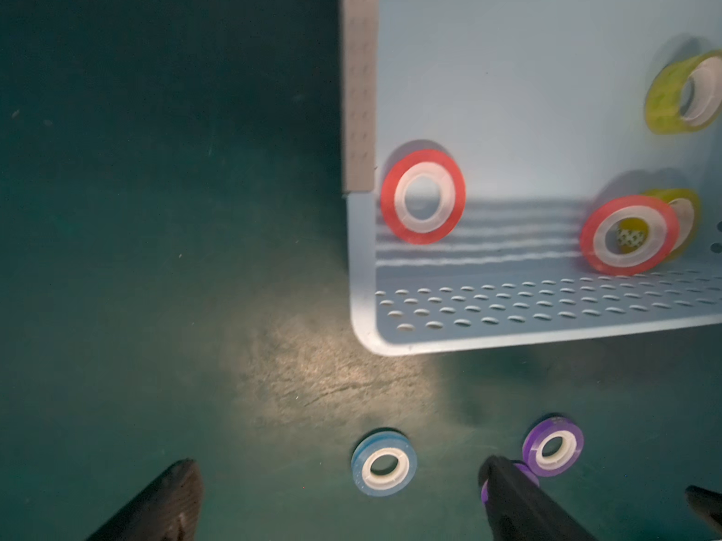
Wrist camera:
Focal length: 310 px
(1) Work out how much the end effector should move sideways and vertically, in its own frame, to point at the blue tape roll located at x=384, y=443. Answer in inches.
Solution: 1.3 right / 5.3 down
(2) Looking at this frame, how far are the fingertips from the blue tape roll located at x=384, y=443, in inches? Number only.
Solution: 6.8
